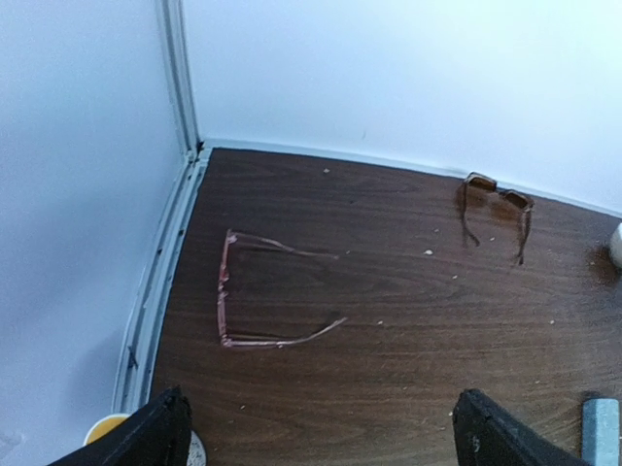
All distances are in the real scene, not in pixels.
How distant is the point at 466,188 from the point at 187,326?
0.522 metres

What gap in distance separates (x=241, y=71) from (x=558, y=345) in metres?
0.671

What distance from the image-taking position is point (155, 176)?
0.456m

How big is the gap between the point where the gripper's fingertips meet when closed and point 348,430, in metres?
0.290

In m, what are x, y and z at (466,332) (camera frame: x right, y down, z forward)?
(0.205, 0.125, 0.415)

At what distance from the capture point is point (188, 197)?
47.8 centimetres

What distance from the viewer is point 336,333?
1.294 ft

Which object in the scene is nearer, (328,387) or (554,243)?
(328,387)

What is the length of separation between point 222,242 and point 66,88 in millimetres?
283

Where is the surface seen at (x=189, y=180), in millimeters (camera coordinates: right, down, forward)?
(-214, -103, 503)

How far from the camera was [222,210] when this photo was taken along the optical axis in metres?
0.471

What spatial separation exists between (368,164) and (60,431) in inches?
23.19

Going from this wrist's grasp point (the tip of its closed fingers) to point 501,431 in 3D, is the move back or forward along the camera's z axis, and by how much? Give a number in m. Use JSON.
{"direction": "back", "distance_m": 0.027}

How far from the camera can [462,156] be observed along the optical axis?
579mm

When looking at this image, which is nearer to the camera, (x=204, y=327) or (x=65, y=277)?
(x=65, y=277)

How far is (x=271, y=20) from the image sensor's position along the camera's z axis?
15.21 inches

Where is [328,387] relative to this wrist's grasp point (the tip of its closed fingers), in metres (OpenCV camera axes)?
(0.009, 0.116, 0.263)

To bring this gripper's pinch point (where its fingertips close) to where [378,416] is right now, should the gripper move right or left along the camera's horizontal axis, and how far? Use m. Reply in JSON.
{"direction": "right", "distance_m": 0.068}

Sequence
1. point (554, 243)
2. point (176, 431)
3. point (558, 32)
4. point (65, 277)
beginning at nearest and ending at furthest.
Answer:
point (176, 431)
point (65, 277)
point (558, 32)
point (554, 243)

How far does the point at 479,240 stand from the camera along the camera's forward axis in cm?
50.8

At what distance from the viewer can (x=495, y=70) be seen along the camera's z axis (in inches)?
16.65

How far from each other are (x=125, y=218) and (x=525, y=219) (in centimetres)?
68.0

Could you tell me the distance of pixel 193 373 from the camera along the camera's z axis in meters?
0.342

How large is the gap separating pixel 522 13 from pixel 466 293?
0.436m

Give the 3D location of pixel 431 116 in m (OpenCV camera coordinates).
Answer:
(0.191, -0.217, 0.510)

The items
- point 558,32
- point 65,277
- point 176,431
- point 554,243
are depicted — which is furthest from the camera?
point 554,243

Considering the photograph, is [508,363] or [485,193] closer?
[508,363]
